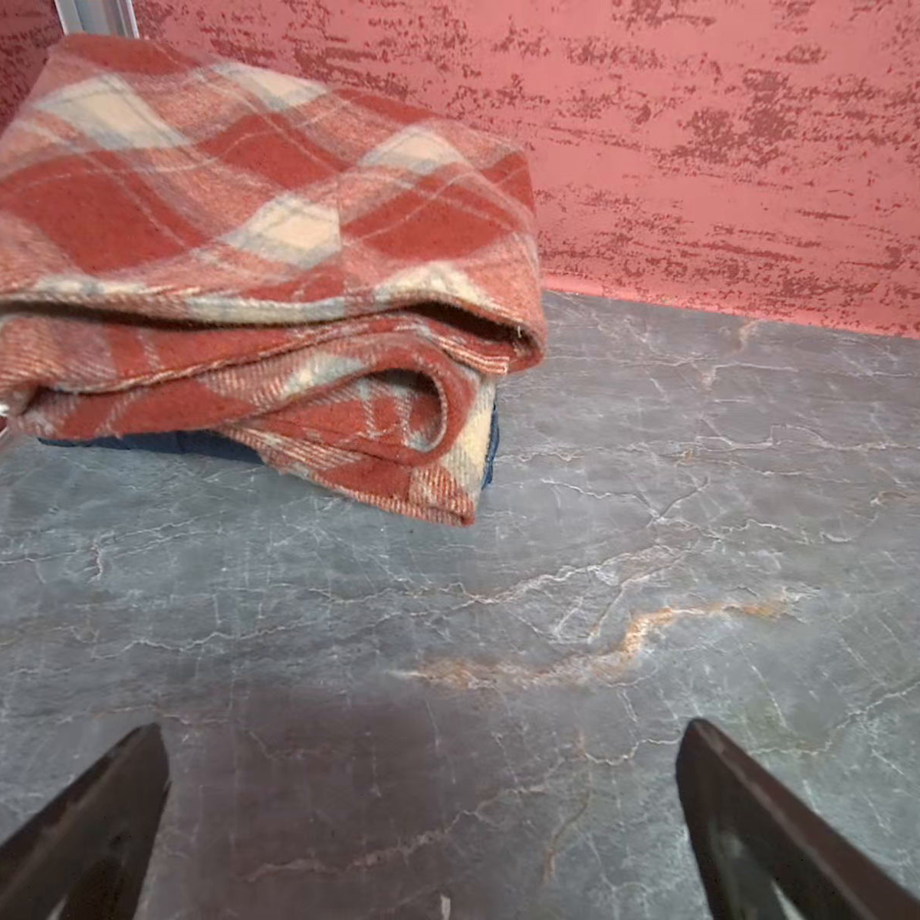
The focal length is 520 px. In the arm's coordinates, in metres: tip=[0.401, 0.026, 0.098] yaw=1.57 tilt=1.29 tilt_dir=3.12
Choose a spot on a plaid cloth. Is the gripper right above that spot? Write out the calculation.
Plaid cloth: at (228, 247)
Where the gripper would land: (395, 873)
Offset right in the picture ~ -0.066 m
Offset up in the picture ~ 0.144 m
Picture right, in the arm's axes = (cos(yaw), sin(yaw)) = (cos(1.57), sin(1.57)) = (0.001, 1.000)
Picture up, in the arm's axes = (-sin(yaw), cos(yaw)) = (-1.000, 0.001)
Move = offset right * picture right + offset up * picture up = -0.066 * (0.001, 1.000) + 0.144 * (-1.000, 0.001) = (-0.144, -0.066) m
Target = tip + move = (0.401, 0.026) + (-0.144, -0.066) = (0.257, -0.040) m
Distance to move = sqrt((-0.144)**2 + (-0.066)**2) = 0.158 m
Lined up (within 0.02 m)? 0.158 >= 0.02, so no
